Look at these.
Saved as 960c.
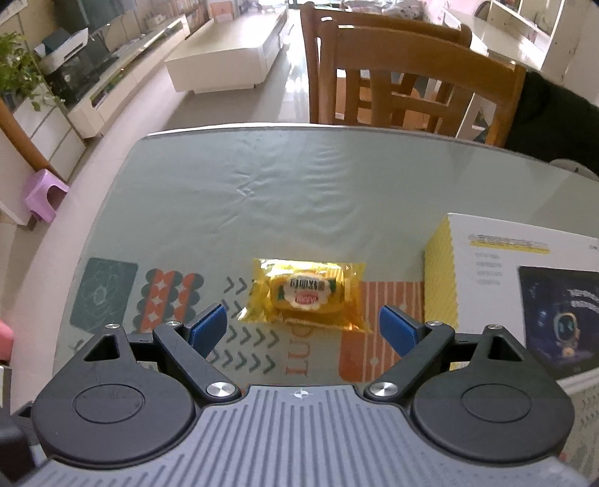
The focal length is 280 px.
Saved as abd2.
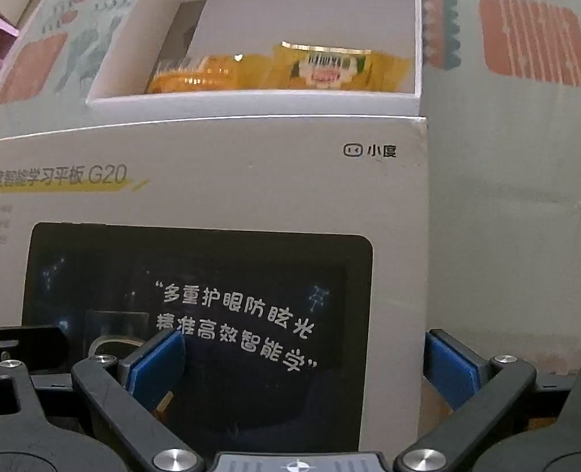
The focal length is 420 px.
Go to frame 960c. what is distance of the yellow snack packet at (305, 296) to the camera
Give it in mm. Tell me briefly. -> Maybe 239 millimeters.
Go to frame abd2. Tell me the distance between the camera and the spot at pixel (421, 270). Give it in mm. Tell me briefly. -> Approximately 129 millimeters.
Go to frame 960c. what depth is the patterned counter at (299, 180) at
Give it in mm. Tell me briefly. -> Around 345 millimeters.
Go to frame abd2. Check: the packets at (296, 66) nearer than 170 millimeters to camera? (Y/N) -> N
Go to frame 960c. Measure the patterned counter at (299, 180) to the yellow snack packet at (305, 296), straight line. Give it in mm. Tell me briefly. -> Best guess: 163 millimeters.
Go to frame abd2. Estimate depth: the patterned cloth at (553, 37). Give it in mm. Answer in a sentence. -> The camera is 295 millimeters from the patterned cloth at (553, 37).
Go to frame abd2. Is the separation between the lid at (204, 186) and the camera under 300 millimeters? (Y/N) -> Y
